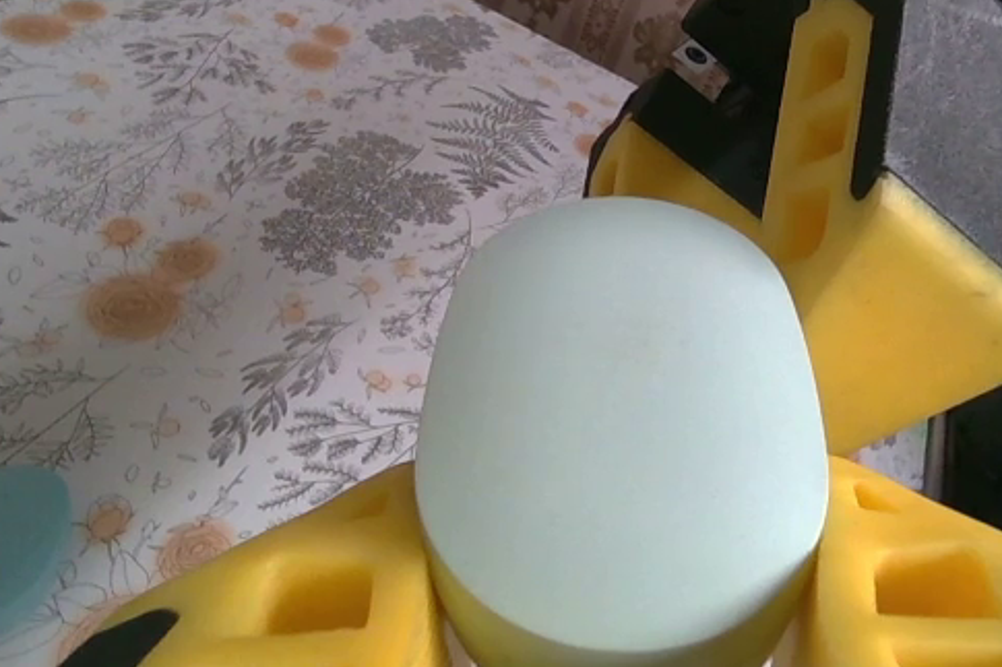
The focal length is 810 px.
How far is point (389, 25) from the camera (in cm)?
71.1
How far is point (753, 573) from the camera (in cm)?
6.6
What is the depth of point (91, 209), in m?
0.45
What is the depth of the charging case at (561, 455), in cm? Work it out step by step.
True size: about 3.8 cm
Endpoints: (416, 455), (825, 455)
Apparent size = 825 - 416 = 409 px
Distance from the camera = focal length * true size / apparent size = 810 * 3.8 / 409 = 7.5 cm
